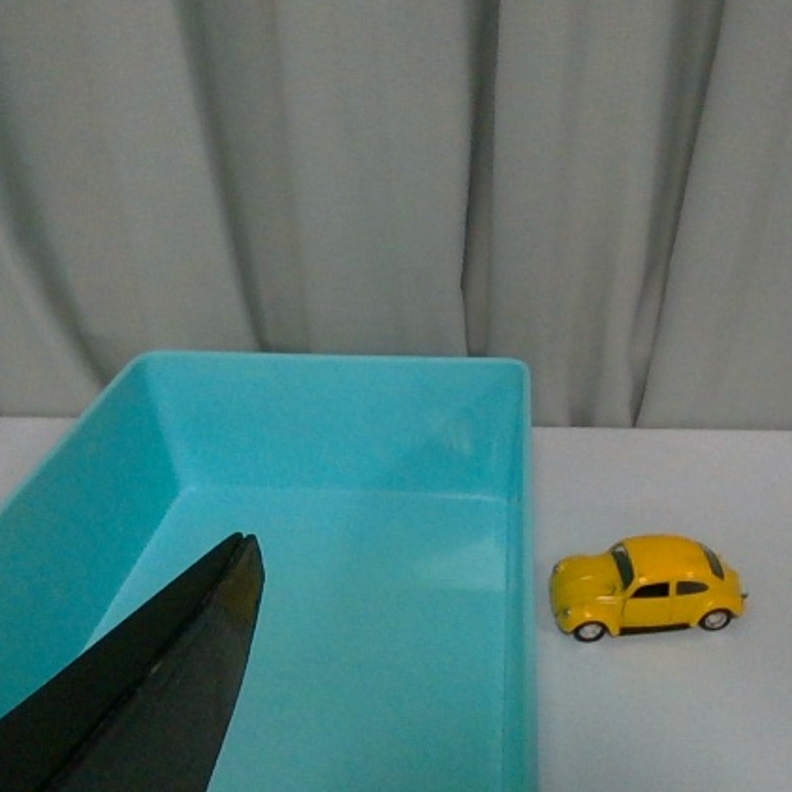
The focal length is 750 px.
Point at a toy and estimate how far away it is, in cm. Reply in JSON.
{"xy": [661, 582], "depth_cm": 38.7}
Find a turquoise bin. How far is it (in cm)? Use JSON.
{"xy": [377, 473], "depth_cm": 49.3}
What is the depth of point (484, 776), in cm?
33.6
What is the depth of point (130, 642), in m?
0.076
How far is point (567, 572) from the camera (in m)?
0.405
